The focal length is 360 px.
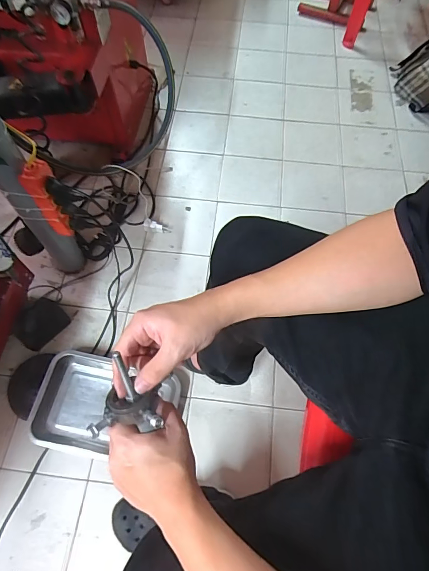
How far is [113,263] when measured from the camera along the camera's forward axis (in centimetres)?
103.6

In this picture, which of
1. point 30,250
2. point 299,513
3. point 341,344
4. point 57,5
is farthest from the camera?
point 30,250

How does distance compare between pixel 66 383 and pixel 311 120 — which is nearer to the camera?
pixel 66 383

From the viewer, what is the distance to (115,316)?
97.6 cm

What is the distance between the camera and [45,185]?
29.01 inches

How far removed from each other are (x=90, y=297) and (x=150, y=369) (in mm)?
728

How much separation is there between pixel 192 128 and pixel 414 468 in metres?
1.24

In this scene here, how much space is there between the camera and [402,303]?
1.240ft

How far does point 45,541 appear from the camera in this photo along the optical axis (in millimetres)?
752

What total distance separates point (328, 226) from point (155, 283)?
57.0 cm

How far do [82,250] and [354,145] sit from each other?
3.305 ft

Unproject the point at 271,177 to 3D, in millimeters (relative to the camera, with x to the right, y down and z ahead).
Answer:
(193, -364, 1201)

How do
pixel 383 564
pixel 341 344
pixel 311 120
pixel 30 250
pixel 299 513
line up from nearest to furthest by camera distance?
pixel 383 564 → pixel 299 513 → pixel 341 344 → pixel 30 250 → pixel 311 120

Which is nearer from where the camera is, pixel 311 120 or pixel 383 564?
pixel 383 564

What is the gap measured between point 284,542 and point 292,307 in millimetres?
209

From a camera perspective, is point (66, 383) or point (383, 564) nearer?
point (383, 564)

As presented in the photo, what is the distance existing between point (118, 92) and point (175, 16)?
754 mm

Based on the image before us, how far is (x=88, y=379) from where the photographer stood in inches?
34.69

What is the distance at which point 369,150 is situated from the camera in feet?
4.20

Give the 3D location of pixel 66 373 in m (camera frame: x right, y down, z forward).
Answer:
(-0.367, 0.219, 0.883)

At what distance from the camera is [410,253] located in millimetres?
355

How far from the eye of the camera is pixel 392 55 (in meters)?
1.56

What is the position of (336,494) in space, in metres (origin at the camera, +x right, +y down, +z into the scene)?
(0.112, 0.193, 0.330)
